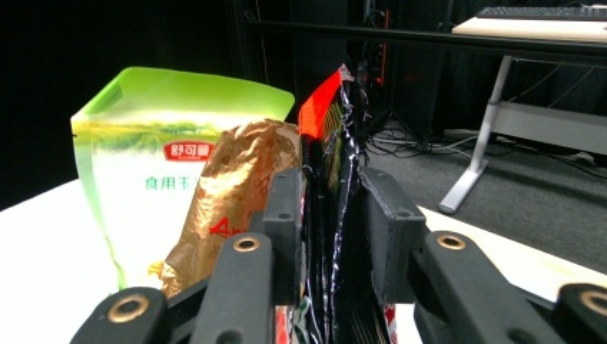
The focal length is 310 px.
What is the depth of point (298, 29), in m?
1.156
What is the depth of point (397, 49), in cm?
176.5
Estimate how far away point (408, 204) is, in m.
0.081
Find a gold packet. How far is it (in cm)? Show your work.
Location: (255, 152)
Edges: (160, 274), (282, 122)
Apparent span = sqrt((282 - 160)**2 + (274 - 122)**2) = 195 px
True span ~ 12.8 cm
Distance = focal length * true span / apparent span = 310 * 12.8 / 195 = 20.3 cm
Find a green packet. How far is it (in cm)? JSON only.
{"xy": [148, 126], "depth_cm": 22.8}
